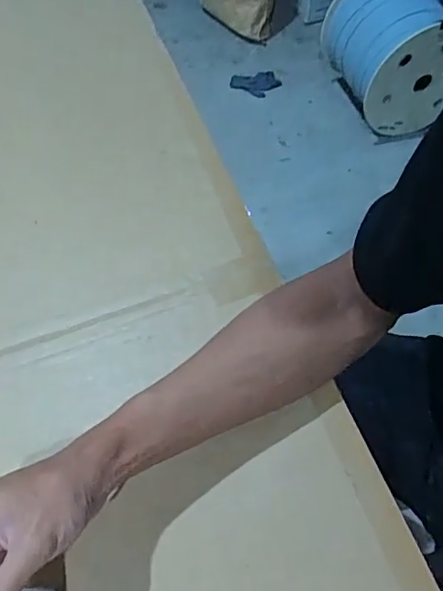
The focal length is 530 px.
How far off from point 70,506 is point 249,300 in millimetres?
255

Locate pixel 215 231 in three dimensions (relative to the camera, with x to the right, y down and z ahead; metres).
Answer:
(-0.007, -0.067, 0.562)

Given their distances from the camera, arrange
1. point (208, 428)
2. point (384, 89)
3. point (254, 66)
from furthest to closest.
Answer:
point (254, 66), point (384, 89), point (208, 428)

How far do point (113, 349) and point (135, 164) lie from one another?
22.6 cm

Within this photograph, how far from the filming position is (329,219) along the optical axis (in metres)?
1.46

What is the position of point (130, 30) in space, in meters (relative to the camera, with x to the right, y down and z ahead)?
(-0.164, -0.476, 0.968)

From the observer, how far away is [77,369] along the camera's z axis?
1.640ft

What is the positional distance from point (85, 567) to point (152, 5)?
1997mm

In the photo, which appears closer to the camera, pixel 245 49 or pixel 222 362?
pixel 222 362

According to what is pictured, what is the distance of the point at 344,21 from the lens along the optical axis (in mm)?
1559

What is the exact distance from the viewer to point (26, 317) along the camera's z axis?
524 mm

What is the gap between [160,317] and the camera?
511mm

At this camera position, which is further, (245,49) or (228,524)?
(245,49)

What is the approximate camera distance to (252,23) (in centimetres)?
185.7

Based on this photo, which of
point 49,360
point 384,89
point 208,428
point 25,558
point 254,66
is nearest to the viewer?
point 25,558

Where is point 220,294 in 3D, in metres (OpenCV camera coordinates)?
(-0.001, -0.001, 0.517)

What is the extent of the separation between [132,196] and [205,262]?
124 millimetres

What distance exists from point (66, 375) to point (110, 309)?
7.4cm

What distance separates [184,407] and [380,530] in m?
0.18

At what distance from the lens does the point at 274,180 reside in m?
1.57

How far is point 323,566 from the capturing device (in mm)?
399

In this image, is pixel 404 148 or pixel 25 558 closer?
pixel 25 558

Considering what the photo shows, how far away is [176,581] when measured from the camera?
39.1 centimetres
